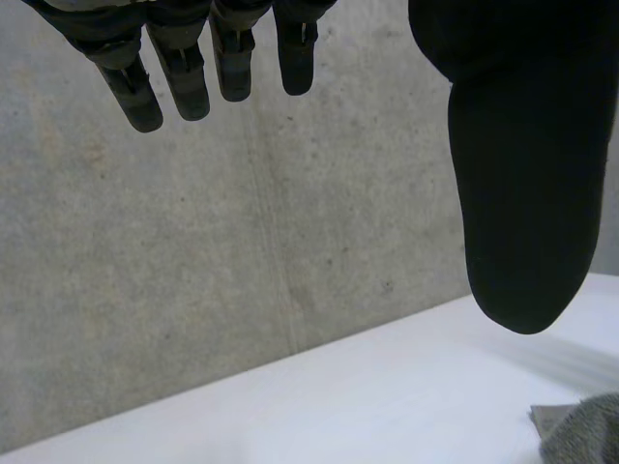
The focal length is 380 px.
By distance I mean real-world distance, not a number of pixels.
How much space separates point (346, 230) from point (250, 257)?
191 millimetres

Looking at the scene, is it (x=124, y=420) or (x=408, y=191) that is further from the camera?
(x=408, y=191)

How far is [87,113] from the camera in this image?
0.58 m

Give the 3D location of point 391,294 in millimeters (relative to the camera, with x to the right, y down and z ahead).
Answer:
(163, 120, 769)

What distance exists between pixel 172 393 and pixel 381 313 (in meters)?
0.41

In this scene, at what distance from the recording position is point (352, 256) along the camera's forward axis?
736 mm

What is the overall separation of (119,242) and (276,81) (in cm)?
38.0

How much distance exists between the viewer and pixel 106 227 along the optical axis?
0.59 m

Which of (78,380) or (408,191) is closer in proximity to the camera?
(78,380)

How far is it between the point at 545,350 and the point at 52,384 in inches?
29.39

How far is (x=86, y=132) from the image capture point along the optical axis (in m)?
0.58

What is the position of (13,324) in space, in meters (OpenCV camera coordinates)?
(-0.439, 0.132, 0.555)

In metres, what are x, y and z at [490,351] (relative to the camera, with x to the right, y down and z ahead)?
(0.282, 0.182, 0.590)

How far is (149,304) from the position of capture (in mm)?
616

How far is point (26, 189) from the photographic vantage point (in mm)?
554

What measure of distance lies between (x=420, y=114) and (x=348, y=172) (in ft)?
0.67

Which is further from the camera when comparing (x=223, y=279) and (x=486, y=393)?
(x=223, y=279)

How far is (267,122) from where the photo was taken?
67.0 cm

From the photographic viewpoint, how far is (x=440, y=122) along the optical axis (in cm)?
79.2

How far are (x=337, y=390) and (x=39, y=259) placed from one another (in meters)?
0.49

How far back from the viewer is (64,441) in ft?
1.83
